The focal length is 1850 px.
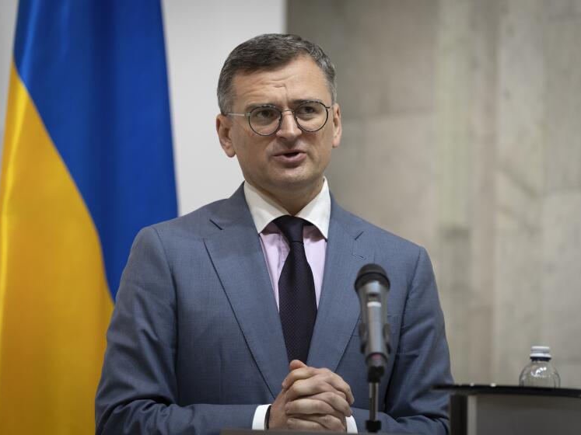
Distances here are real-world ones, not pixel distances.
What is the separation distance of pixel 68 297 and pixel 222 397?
1639 mm

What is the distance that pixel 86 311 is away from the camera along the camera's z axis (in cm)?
722

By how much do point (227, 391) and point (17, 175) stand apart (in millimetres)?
1825

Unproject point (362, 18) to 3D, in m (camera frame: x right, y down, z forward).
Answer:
(0.42, -1.16, 10.82)

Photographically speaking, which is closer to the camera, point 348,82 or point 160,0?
point 160,0

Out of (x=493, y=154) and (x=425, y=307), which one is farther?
(x=493, y=154)

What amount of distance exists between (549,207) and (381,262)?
3.53 meters

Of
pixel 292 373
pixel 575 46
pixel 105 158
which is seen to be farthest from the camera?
pixel 575 46

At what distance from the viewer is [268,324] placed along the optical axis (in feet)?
18.8

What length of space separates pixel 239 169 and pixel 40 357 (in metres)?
1.71

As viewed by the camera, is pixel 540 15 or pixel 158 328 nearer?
pixel 158 328

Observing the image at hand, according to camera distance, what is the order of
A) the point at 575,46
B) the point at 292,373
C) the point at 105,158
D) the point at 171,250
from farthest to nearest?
the point at 575,46
the point at 105,158
the point at 171,250
the point at 292,373

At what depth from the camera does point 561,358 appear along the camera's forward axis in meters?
9.15

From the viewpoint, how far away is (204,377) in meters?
5.67

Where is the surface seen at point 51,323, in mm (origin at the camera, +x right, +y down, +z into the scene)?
(-910, 405, 7064)

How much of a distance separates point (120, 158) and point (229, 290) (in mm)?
1939

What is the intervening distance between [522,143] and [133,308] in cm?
443

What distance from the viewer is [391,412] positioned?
5817 mm

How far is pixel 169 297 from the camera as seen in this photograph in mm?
5776

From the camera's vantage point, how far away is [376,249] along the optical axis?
20.5 ft

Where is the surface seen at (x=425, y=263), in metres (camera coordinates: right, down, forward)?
(0.46, 0.16, 6.26)

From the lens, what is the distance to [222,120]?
21.4ft

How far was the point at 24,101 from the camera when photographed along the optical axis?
7.27 meters
